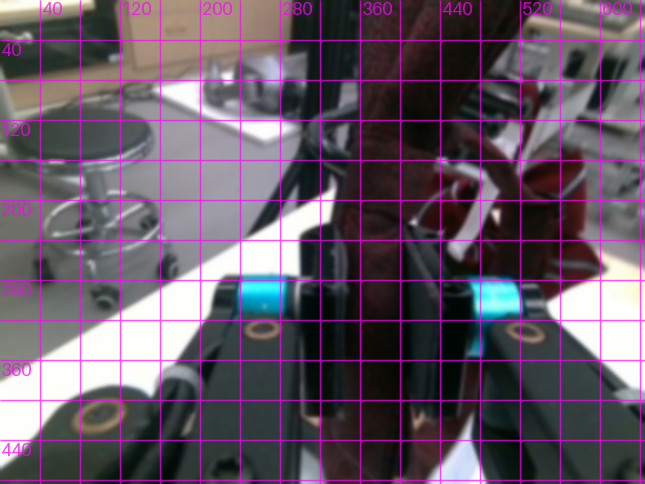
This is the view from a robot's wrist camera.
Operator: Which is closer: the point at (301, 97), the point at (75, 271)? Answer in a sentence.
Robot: The point at (75, 271) sits closer.
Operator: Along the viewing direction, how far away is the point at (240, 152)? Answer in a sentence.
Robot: It's roughly 201 cm from the lens.
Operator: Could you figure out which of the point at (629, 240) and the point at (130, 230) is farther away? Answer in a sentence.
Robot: The point at (629, 240) is further away.
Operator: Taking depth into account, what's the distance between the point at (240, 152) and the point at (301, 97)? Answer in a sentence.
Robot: I get 46 cm.
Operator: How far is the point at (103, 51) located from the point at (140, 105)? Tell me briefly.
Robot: 33 cm or so.
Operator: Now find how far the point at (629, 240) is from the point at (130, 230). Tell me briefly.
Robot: About 183 cm.
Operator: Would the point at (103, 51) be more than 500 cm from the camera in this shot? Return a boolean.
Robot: false
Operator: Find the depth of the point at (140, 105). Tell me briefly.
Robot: Maybe 233 cm.
